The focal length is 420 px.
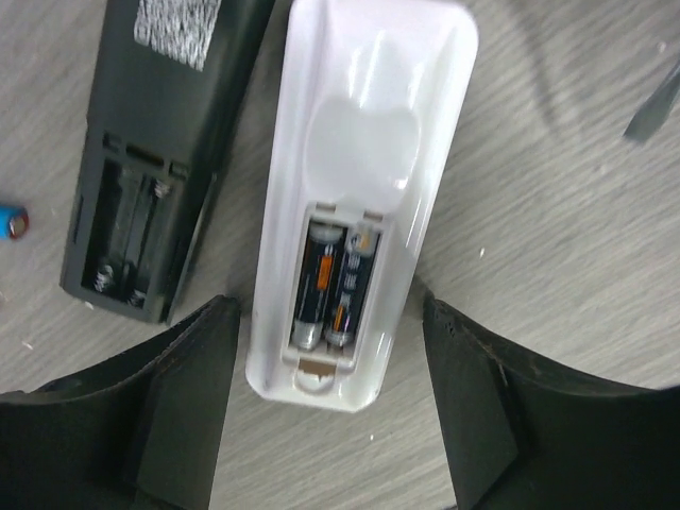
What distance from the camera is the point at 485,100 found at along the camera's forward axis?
4.85 inches

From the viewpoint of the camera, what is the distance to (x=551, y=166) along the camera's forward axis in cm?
13.1

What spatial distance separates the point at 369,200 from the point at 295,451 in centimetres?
12.3

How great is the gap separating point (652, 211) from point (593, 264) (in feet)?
0.08

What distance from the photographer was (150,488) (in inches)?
3.07

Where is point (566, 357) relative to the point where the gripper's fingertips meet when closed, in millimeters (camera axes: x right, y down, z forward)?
(90, 20, 10)

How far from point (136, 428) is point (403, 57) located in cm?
9.9

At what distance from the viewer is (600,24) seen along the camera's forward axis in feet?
0.38

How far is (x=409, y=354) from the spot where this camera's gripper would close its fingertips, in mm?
37

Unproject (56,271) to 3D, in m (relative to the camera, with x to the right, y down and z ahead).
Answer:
(-0.103, 0.005, 0.149)

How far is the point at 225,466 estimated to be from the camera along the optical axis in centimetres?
18.6

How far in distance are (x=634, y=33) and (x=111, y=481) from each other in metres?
0.16

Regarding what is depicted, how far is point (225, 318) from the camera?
0.13 metres

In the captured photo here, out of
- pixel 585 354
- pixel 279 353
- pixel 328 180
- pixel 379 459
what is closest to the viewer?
pixel 328 180

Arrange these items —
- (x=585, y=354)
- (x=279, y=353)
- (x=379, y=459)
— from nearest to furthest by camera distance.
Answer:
(x=279, y=353)
(x=585, y=354)
(x=379, y=459)

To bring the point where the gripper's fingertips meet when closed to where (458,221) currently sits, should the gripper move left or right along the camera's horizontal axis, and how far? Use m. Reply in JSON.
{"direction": "right", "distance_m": 0.042}

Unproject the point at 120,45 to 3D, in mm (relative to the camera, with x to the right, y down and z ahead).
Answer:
(-57, -55, 106)

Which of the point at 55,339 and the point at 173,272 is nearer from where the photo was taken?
the point at 173,272

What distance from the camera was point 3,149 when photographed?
13.2 centimetres

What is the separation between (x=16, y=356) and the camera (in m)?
0.16

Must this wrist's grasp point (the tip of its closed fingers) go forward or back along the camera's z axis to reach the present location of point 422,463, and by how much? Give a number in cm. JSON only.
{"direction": "forward", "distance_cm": 3.3}

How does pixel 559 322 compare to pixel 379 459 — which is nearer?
pixel 559 322

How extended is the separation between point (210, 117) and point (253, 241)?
44 millimetres

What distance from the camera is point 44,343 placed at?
0.16 metres

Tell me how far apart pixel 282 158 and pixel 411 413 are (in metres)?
0.12

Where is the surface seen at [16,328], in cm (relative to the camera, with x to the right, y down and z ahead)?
(-12.5, 2.8, 15.9)

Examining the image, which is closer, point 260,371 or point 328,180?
point 328,180
